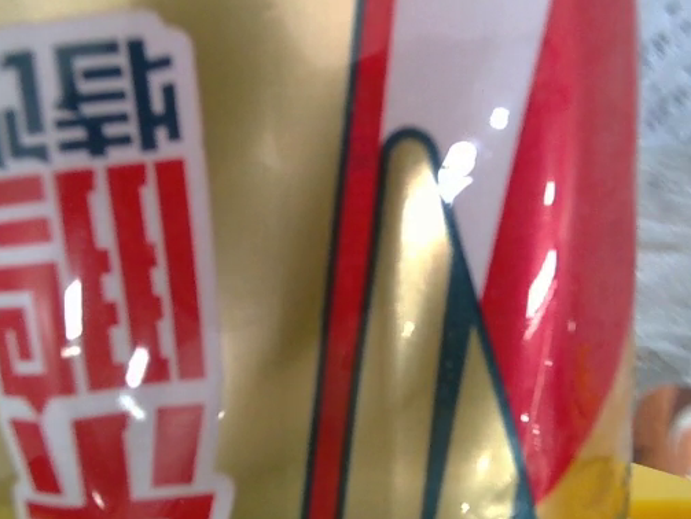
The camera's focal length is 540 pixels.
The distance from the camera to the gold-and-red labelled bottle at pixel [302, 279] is 5.5 cm.
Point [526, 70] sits 5.6 cm from the camera.
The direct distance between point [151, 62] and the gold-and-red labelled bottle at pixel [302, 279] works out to 2.6 cm.
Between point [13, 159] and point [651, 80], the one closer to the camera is point [13, 159].
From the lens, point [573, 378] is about 6.0 cm away.
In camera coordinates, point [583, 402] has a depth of 6.1 cm.
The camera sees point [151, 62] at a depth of 5.2 cm.
